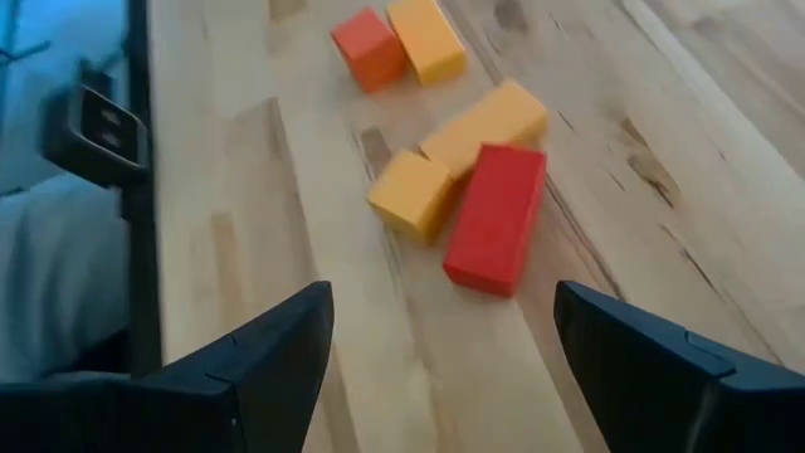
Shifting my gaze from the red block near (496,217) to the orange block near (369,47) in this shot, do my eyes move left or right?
Left.
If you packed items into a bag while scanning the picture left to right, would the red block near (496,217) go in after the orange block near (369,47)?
Yes.
